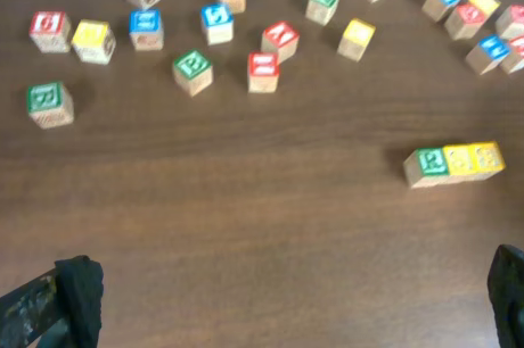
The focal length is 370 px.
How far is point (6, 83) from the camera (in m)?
0.386
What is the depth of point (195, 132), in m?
0.386
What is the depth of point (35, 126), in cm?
36.9
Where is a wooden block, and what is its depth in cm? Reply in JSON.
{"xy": [49, 31], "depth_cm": 38.7}
